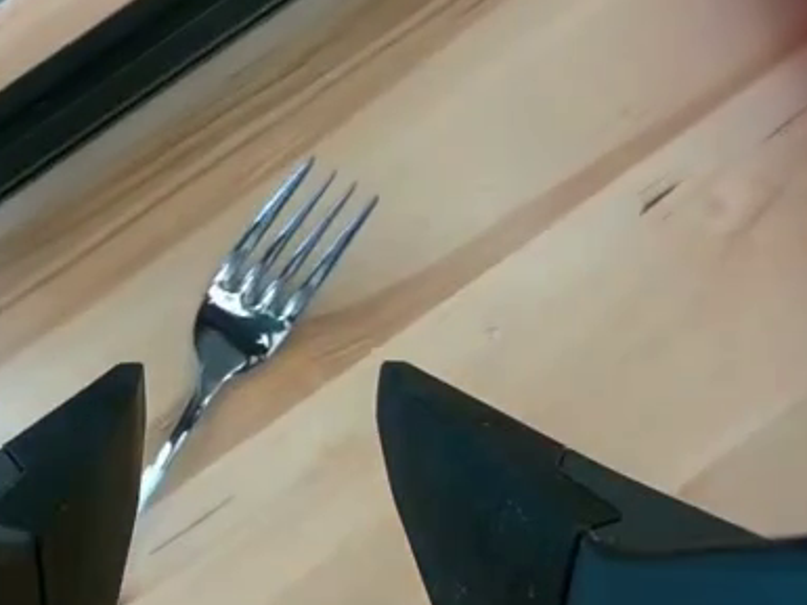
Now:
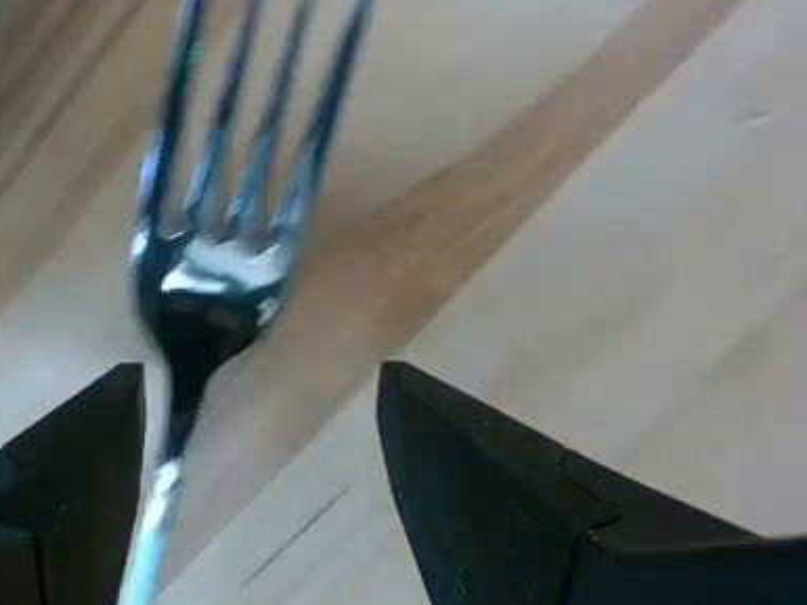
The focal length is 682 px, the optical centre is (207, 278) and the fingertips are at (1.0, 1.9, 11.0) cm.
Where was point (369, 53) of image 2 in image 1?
[366, 226]
